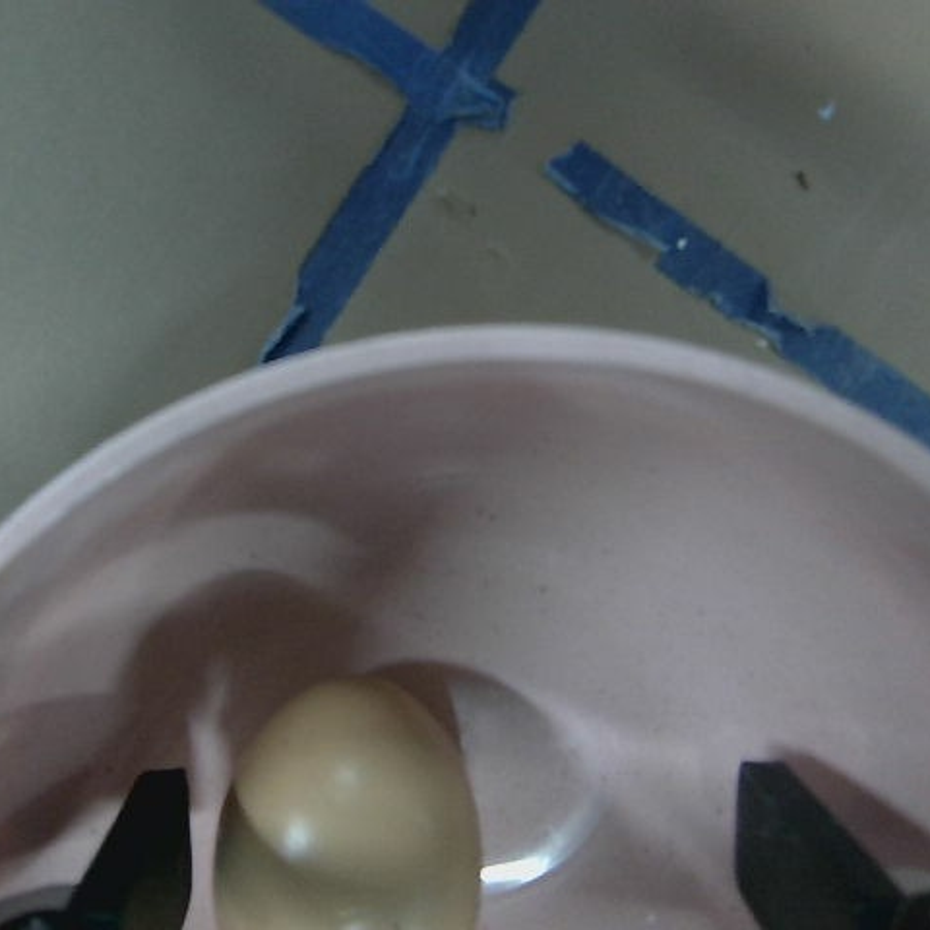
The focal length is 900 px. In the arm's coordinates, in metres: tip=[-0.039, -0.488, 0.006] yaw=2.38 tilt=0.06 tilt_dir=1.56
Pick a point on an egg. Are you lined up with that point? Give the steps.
Egg: at (349, 832)
Going straight down, the gripper lands at: (456, 789)
Gap right in the picture ≈ -0.019 m
Gap up in the picture ≈ 0.007 m (as if seen from straight overhead; perspective puts the point's pixel below the landing spot)
Picture right, in the arm's axes = (cos(yaw), sin(yaw)) = (cos(2.38), sin(2.38)) = (-0.724, 0.690)
Picture up, in the arm's axes = (-sin(yaw), cos(yaw)) = (-0.690, -0.724)
Move = gap right * picture right + gap up * picture up = -0.019 * (-0.724, 0.690) + 0.007 * (-0.690, -0.724) = (0.009, -0.018) m
Goal = tip + move = (-0.039, -0.488) + (0.009, -0.018) = (-0.030, -0.506) m
Length of the move = sqrt(0.009^2 + (-0.018)^2) = 0.02012 m
Lined up (within 0.02 m)? 0.02012 >= 0.02, so no
